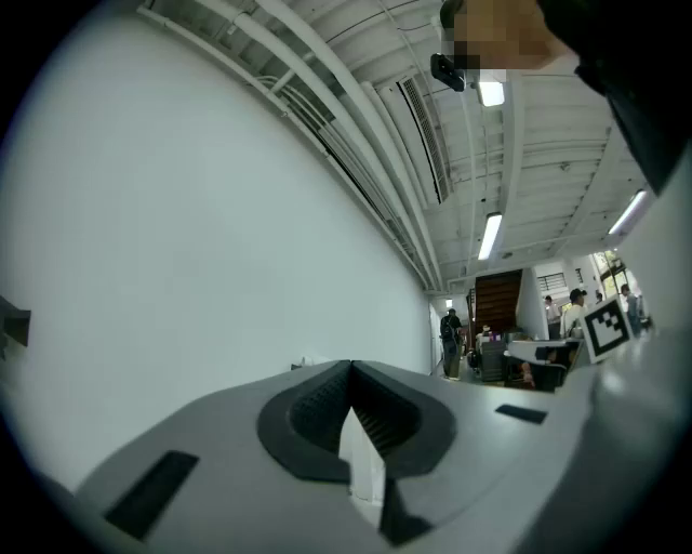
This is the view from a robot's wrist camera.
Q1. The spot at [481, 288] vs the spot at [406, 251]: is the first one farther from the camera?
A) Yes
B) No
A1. A) Yes

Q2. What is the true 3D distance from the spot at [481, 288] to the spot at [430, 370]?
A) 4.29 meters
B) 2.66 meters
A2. B) 2.66 meters

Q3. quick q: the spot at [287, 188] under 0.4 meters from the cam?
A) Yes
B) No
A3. B) No

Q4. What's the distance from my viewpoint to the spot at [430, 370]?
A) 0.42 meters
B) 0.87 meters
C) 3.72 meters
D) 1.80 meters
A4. C) 3.72 meters

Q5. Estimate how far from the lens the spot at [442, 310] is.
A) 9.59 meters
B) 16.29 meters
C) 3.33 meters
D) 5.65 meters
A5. D) 5.65 meters

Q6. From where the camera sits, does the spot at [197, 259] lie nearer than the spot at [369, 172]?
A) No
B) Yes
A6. B) Yes

